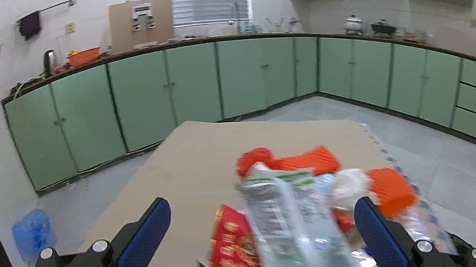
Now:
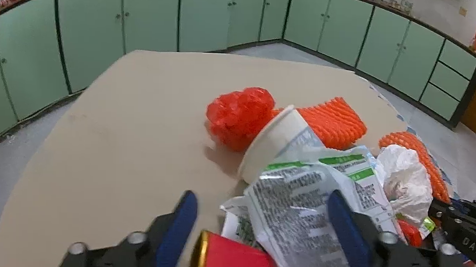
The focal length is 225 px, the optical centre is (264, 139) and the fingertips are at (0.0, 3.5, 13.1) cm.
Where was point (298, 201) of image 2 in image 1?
[262, 196]
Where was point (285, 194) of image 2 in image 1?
[255, 193]
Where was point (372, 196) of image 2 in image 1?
[309, 194]
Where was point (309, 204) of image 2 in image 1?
[268, 197]
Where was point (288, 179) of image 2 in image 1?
[259, 186]
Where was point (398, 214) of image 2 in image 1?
[332, 206]
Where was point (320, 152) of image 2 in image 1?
[277, 173]
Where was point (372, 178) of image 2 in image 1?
[313, 185]
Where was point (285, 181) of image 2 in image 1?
[258, 187]
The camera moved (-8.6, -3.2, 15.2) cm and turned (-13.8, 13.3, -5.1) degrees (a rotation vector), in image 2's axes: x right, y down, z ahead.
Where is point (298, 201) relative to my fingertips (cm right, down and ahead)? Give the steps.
Match in image 1: (262, 196)
Lens distortion: small
Corrected for the turn = (262, 196) rotated by (13.8, -13.3, 5.1) degrees = (207, 139)
Disparity in x = 207 − 298 = -91 px
Pixels from centre = 207 − 264 = -57 px
Depth = (focal length × move right − pixels from centre × move ahead) ÷ disparity = (225 × (-8.6) − (-57) × 15.2) ÷ (-91) = (-1935 − (-866.4)) ÷ (-91) = -1068.6 ÷ (-91) = 11.7 cm
Right of the camera ≈ 1.9 cm
Down from the camera ≈ 3.4 cm
From the fingertips = (right, down, depth) − fingertips = (1.9, 3.4, 11.7) − (0.0, 3.5, 13.1) = (1.9, -0.1, -1.4) cm
Between the fingers? yes
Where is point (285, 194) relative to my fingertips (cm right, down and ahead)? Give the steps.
Match in image 1: (255, 193)
Lens distortion: small
Corrected for the turn = (255, 193) rotated by (13.8, -13.3, 5.1) degrees = (200, 135)
Disparity in x = 200 − 285 = -85 px
Pixels from centre = 200 − 264 = -64 px
Depth = (focal length × move right − pixels from centre × move ahead) ÷ disparity = (225 × (-8.6) − (-64) × 15.2) ÷ (-85) = (-1935 − (-972.8)) ÷ (-85) = -962.2 ÷ (-85) = 11.3 cm
Right of the camera = (x − centre x) × depth ÷ focal length = (285 − 264) × 11.3 ÷ 225 = 1.1 cm
Down from the camera = (y − centre y) × depth ÷ focal length = (194 − 139) × 11.3 ÷ 225 = 2.8 cm
From the fingertips = (right, down, depth) − fingertips = (1.1, 2.8, 11.3) − (0.0, 3.5, 13.1) = (1.1, -0.7, -1.8) cm
Between the fingers? maybe
